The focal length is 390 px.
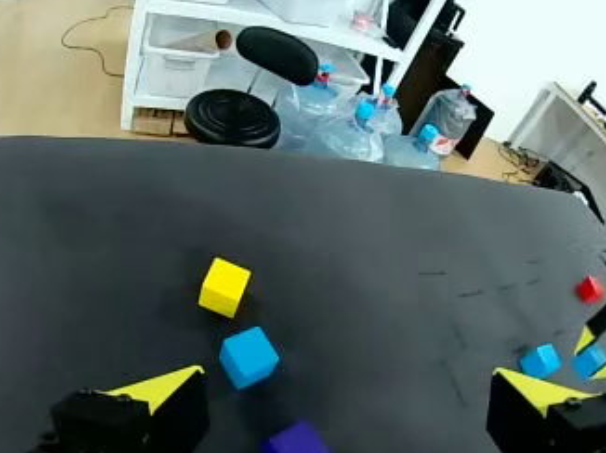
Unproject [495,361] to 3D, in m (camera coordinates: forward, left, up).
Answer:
(0.355, -0.198, -0.142)

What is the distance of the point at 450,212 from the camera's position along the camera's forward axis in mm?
511

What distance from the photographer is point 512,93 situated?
2.296m

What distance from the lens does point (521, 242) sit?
53.0cm

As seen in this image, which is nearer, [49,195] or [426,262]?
[49,195]

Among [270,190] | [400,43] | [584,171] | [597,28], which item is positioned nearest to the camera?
[270,190]

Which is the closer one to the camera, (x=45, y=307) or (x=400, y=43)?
(x=45, y=307)

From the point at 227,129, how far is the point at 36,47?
155.8cm

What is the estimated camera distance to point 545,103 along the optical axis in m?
2.298

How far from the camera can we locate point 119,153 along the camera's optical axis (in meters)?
0.375

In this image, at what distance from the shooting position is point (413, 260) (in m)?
0.419

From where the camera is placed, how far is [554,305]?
0.454m

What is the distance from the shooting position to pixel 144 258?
1.006 ft

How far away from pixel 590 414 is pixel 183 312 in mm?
279

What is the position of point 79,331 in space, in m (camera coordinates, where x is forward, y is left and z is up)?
(0.244, 0.165, -0.074)

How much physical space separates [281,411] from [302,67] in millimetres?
1093

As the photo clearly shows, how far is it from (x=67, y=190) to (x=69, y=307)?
0.124 metres

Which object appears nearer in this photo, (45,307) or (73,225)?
(45,307)

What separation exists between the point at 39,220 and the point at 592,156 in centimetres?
344.6

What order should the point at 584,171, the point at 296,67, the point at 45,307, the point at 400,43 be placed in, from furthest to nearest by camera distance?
the point at 584,171 → the point at 400,43 → the point at 296,67 → the point at 45,307

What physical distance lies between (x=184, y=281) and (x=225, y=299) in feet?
0.155

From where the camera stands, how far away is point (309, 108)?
1.329 meters

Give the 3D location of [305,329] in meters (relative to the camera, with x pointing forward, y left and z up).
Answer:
(0.316, -0.001, -0.085)
